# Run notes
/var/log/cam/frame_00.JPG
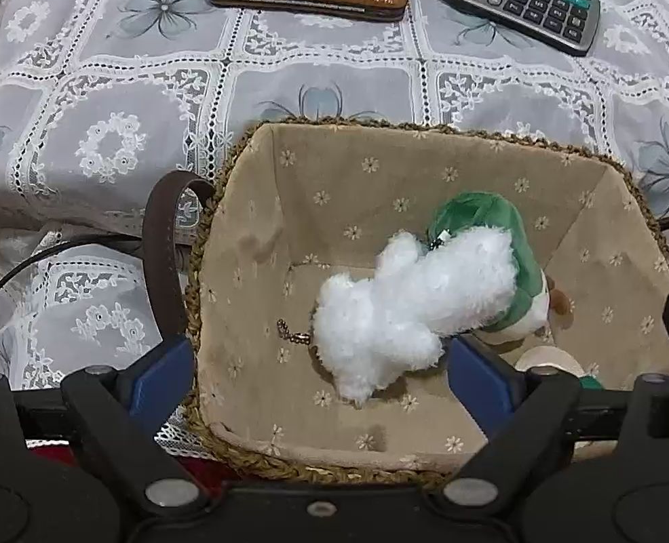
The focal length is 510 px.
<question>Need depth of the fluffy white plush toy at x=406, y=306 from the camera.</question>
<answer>~23.5 cm</answer>
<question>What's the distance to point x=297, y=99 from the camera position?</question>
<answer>~28.0 cm</answer>
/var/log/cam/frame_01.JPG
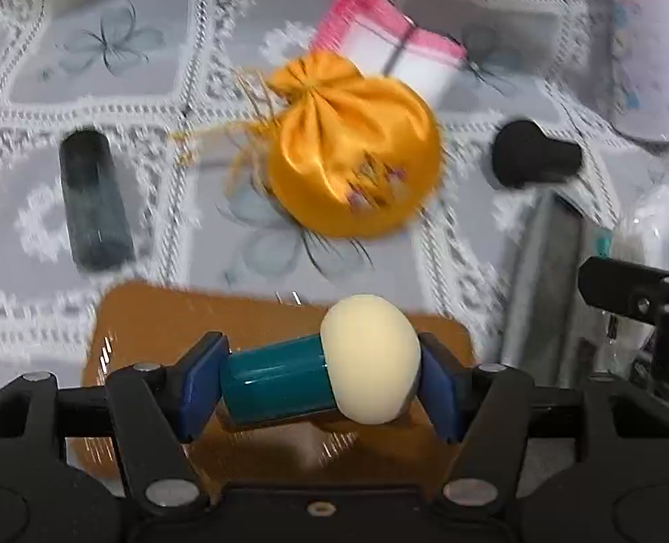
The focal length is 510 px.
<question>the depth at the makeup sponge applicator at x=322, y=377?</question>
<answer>~12.7 cm</answer>
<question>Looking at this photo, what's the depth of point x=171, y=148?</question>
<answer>~25.1 cm</answer>
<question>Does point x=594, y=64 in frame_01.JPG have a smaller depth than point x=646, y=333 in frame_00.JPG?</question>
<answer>no</answer>
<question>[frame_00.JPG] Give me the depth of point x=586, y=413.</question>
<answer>~8.9 cm</answer>
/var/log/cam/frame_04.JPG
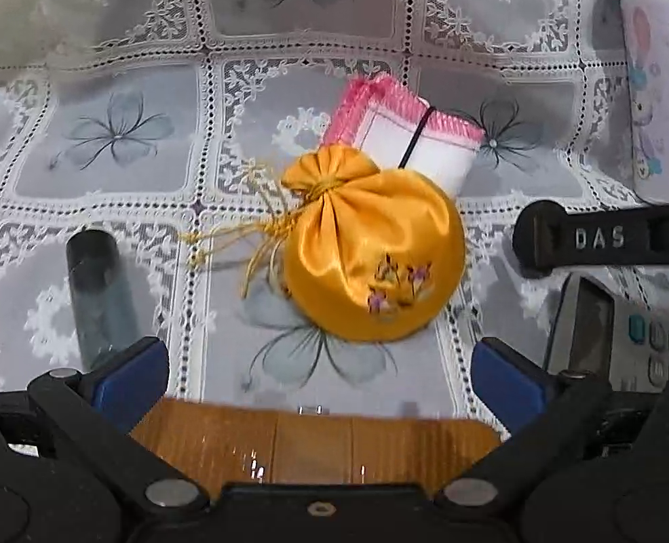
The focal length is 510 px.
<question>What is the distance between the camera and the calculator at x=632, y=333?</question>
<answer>~22.3 cm</answer>
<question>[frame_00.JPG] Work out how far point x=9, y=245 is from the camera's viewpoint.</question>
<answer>~31.9 cm</answer>
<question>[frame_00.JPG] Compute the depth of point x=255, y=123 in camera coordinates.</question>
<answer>~27.2 cm</answer>
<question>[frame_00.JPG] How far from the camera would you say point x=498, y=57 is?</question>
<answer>~30.4 cm</answer>
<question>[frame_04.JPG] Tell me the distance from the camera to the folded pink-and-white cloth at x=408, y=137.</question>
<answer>~24.6 cm</answer>
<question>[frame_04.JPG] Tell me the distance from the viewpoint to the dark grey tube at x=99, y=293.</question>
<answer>~20.3 cm</answer>
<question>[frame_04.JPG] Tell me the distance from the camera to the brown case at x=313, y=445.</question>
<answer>~17.8 cm</answer>
